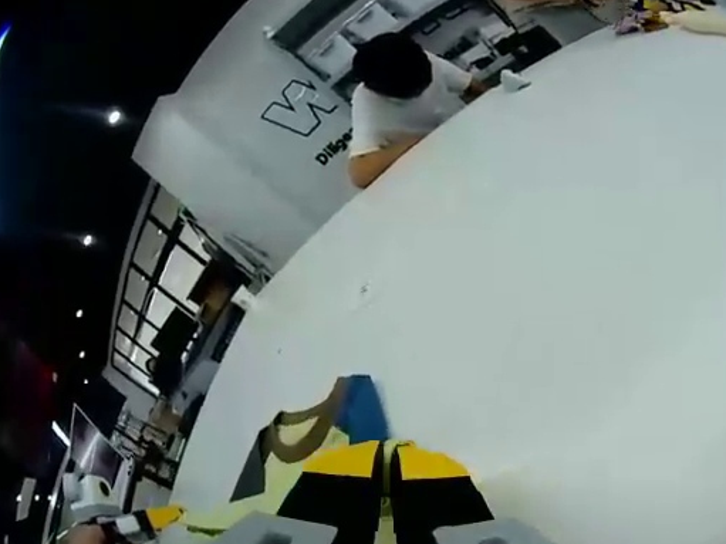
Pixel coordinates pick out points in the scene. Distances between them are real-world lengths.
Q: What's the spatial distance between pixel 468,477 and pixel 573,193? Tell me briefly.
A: Looks like 0.251 m.
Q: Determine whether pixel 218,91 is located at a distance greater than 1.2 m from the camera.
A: Yes.
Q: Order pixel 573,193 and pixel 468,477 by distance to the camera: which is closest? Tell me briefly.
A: pixel 468,477
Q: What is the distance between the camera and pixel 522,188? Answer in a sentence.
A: The depth is 0.281 m.
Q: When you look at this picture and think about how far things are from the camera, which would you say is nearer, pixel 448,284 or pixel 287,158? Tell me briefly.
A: Should be pixel 448,284.
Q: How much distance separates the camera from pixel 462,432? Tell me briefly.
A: Close to 0.156 m.
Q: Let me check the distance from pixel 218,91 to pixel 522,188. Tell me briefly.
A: 2.796 m
